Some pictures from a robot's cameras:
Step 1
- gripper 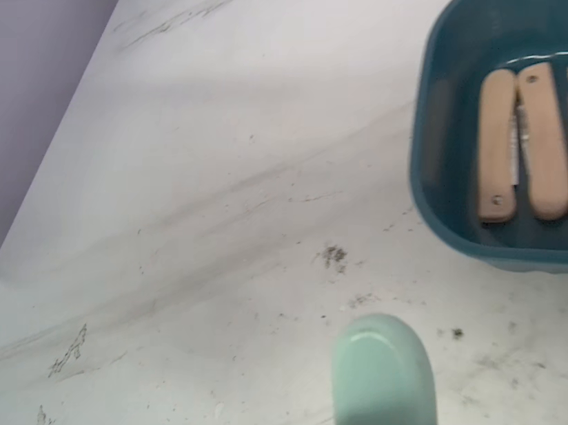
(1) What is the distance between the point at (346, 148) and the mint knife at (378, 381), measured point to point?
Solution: 27 centimetres
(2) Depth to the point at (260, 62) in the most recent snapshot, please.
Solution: 45 centimetres
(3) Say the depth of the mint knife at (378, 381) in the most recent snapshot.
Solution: 9 centimetres
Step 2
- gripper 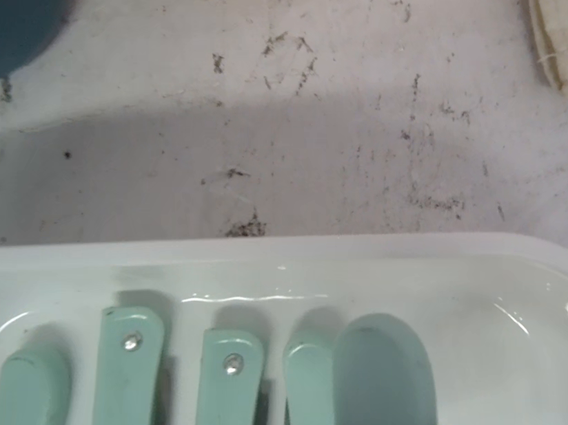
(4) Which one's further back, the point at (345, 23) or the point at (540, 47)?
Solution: the point at (345, 23)
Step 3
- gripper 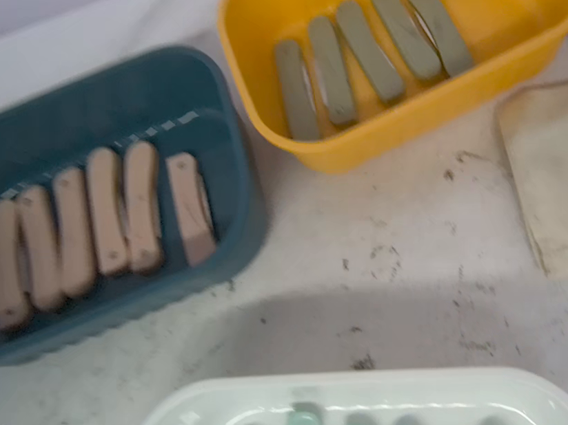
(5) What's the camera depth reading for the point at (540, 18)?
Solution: 32 centimetres
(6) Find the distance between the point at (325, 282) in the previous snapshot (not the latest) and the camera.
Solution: 18 centimetres
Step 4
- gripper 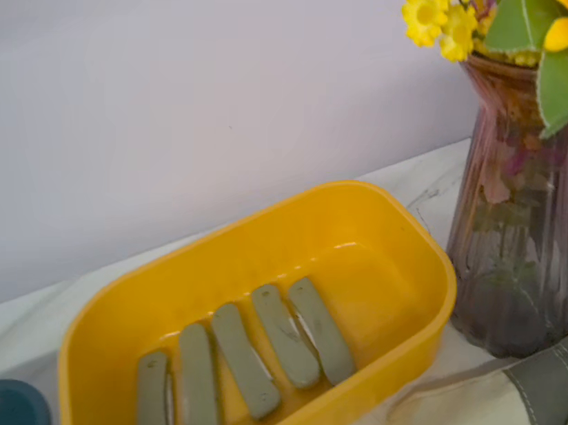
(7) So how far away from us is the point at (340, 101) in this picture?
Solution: 48 centimetres
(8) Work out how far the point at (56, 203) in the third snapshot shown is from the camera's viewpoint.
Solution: 43 centimetres
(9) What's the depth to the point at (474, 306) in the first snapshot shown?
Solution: 25 centimetres
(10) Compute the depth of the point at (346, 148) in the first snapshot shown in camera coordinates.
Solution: 35 centimetres
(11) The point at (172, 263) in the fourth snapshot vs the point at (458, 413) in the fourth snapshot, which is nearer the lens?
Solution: the point at (458, 413) in the fourth snapshot
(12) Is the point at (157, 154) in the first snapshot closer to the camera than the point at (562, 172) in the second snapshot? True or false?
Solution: false
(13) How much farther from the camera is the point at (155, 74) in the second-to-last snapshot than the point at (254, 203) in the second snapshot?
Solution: 19 centimetres
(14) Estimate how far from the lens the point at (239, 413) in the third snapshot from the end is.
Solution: 18 centimetres
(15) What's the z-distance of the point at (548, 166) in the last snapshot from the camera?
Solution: 23 centimetres
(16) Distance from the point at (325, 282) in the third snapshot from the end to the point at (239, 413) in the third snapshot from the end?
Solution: 5 centimetres
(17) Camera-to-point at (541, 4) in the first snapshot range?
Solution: 26 centimetres
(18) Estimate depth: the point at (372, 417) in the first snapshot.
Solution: 9 centimetres
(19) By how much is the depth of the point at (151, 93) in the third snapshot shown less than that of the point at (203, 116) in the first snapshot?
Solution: 7 centimetres
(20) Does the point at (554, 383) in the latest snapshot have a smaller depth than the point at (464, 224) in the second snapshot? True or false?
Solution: false
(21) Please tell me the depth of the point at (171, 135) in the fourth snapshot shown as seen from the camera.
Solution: 46 centimetres
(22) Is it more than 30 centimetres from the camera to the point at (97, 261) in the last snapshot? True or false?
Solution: true
